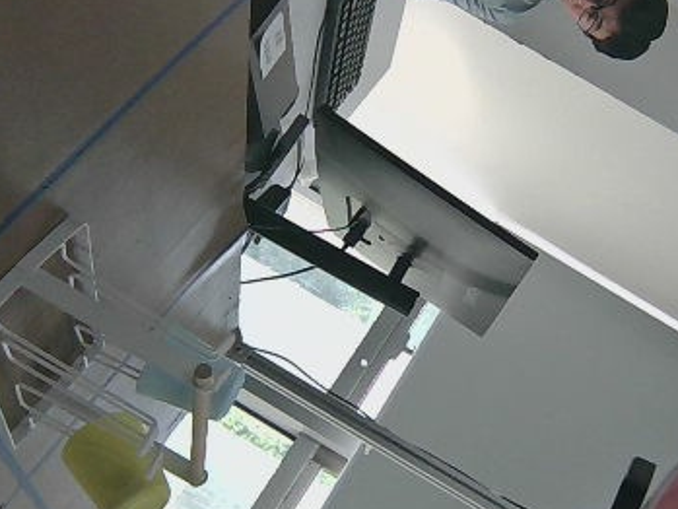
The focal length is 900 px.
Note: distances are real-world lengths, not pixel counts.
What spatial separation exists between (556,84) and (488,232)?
145.6 cm

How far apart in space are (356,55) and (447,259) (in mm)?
489

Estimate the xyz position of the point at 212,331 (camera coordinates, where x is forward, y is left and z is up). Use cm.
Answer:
(132.4, 17.9, -11.1)

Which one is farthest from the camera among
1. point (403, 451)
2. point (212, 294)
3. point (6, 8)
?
point (403, 451)

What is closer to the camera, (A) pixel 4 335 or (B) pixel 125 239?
(A) pixel 4 335

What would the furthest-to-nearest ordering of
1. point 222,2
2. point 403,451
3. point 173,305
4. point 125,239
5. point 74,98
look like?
point 403,451 → point 173,305 → point 125,239 → point 222,2 → point 74,98

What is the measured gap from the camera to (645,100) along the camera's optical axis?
2299 mm

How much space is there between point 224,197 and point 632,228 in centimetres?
186.1

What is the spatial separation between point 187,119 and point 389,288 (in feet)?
1.642

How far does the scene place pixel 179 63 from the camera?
78.6 cm

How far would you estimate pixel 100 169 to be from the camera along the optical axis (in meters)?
0.767

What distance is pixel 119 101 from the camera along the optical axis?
0.734 m

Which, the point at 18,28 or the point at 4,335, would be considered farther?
the point at 4,335

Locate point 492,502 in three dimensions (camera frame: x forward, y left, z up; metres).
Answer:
(1.388, -0.239, -0.389)

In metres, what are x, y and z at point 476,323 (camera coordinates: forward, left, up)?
(1.411, -0.217, -0.109)

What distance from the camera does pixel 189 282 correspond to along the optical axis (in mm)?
1124

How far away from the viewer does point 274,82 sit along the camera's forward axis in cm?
112.5

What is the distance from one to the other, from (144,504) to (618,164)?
1.983 meters

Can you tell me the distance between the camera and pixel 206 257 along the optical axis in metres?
1.122

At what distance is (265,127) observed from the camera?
1.181 meters

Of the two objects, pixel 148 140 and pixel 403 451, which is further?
pixel 403 451

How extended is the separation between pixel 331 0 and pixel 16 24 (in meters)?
0.808

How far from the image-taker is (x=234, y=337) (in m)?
1.436
